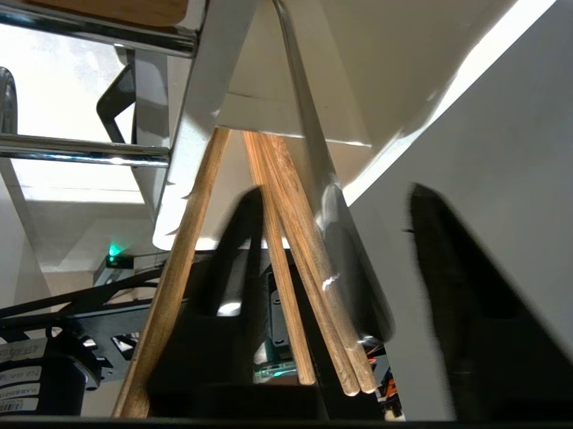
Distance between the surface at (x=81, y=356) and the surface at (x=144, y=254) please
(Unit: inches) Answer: My estimate is 44.9in.
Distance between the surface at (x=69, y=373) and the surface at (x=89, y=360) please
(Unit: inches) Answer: My estimate is 1.1in.
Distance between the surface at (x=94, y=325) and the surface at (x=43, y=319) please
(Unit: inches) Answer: My estimate is 1.7in.
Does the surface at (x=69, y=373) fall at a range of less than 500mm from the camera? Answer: yes
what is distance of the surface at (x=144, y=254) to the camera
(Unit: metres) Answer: It's roughly 1.493m from the lens.
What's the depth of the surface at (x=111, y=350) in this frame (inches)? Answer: 16.5in.
